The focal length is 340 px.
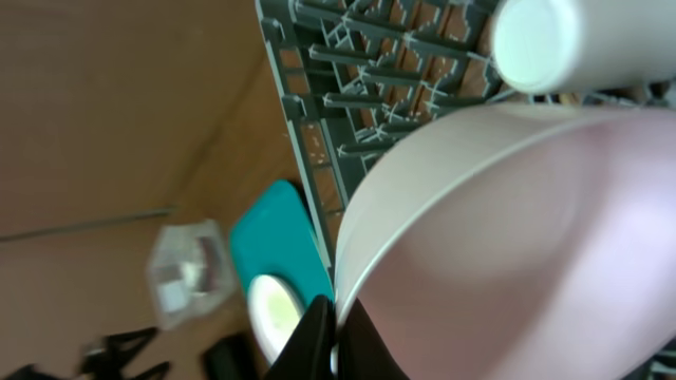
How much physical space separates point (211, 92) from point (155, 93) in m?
0.10

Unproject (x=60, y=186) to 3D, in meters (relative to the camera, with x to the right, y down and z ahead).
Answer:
(-0.586, -0.005, 0.724)

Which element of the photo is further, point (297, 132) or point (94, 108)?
point (94, 108)

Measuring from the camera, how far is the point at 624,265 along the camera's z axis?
0.425 ft

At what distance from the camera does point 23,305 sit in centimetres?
90.3

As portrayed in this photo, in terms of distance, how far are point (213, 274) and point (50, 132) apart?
0.45 m

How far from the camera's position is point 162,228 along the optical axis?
116.3 centimetres

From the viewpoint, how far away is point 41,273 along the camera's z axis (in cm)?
94.1

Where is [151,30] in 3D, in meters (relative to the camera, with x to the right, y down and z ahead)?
(-0.239, -0.207, 0.443)

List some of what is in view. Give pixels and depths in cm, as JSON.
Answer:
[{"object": "small white cup", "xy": [547, 42], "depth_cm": 17.0}, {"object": "pale pink plate", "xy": [507, 232], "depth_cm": 14.7}]

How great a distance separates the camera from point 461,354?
0.14m

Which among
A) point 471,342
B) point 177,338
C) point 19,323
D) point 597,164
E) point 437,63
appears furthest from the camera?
point 177,338

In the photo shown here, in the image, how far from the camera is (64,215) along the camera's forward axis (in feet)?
2.87

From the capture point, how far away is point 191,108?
642mm

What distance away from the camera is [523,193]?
0.451 feet

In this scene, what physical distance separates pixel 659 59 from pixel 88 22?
52.4 centimetres

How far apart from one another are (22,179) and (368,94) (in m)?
0.69

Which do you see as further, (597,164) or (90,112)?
(90,112)
